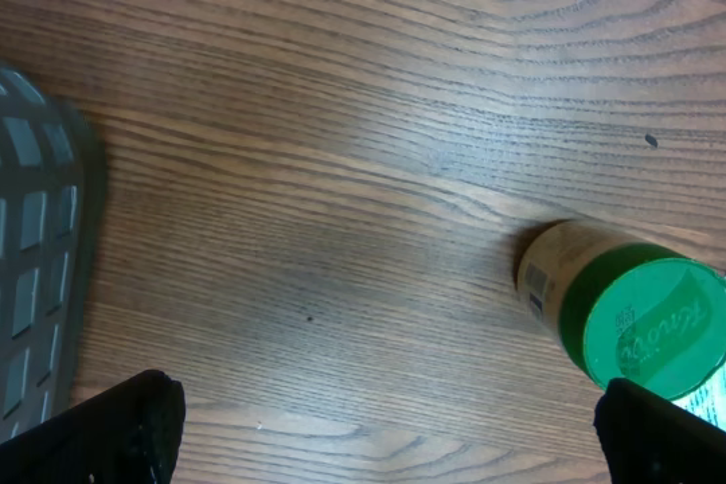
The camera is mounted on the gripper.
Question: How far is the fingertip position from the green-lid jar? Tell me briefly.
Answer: The gap from the gripper tips to the green-lid jar is around 12.9 centimeters.

